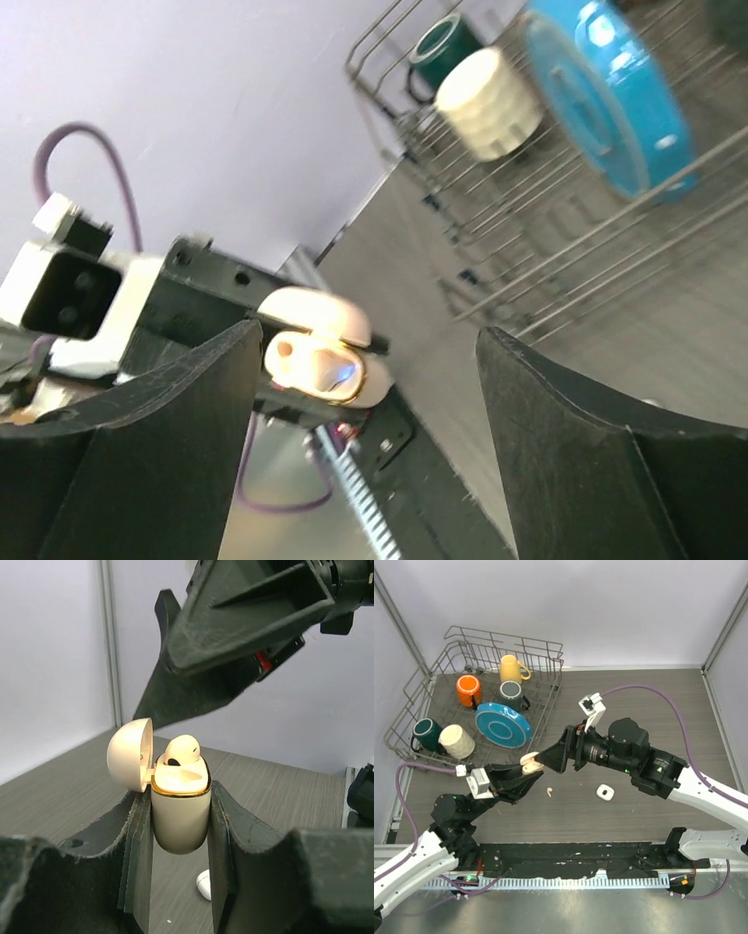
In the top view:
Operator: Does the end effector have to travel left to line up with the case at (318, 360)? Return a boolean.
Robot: True
